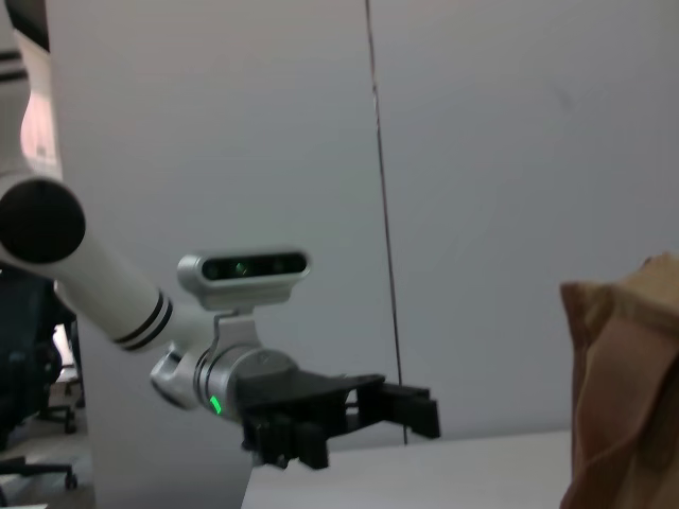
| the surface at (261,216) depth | 802 mm |
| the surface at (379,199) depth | 805 mm |
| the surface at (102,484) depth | 801 mm |
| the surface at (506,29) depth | 804 mm |
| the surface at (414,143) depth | 806 mm |
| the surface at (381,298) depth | 807 mm |
